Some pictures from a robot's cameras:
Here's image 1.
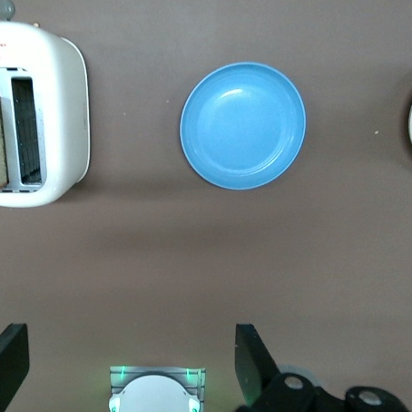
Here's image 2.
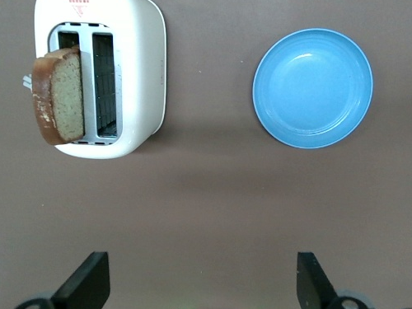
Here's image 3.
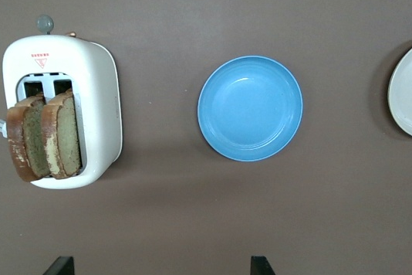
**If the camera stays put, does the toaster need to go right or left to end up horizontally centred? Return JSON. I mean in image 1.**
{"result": "right"}

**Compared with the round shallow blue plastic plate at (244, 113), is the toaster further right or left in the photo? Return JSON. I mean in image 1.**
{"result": "left"}

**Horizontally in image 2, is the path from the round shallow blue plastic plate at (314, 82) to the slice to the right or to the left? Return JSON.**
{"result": "left"}

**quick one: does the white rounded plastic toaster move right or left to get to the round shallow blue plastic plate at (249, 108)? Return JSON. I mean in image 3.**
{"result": "right"}

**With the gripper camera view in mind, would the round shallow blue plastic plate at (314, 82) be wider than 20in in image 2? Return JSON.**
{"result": false}

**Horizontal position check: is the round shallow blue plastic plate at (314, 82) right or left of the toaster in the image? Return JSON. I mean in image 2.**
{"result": "right"}

